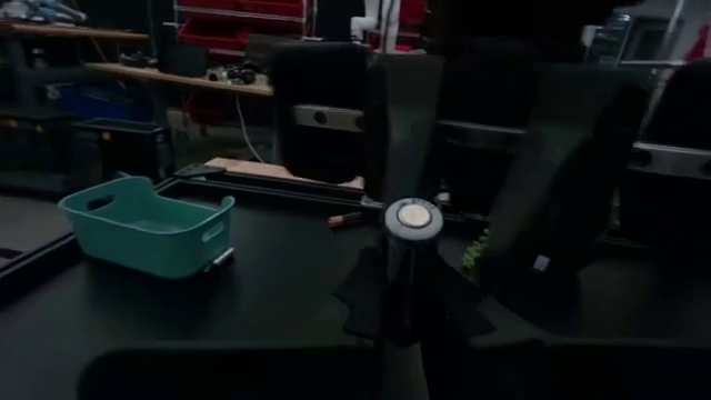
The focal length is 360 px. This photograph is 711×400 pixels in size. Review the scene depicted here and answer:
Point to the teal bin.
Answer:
[150, 227]

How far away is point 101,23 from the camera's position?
3.287m

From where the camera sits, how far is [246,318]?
1.021 ft

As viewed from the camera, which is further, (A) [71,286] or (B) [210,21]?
(B) [210,21]

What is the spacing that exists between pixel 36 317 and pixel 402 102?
34.8 cm

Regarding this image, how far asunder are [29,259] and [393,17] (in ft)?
8.630

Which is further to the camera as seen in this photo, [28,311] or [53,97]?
[53,97]

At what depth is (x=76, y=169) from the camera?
2.184 metres

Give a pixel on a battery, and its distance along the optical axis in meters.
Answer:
[406,261], 0.086 meters

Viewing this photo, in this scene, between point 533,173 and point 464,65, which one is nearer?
point 533,173

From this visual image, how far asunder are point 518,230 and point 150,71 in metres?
3.164

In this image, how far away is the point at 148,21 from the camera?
3266 mm

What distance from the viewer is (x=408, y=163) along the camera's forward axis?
10.4 cm

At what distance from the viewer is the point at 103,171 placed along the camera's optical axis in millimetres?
2137

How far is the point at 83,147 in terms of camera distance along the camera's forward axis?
211.3cm

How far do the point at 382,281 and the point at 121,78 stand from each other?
344.3 centimetres

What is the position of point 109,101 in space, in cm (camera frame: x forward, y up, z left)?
(263.6, 75.2, 183.9)

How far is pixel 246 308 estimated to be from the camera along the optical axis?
0.323m

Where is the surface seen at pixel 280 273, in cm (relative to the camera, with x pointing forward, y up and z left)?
(37.5, -7.4, 8.1)
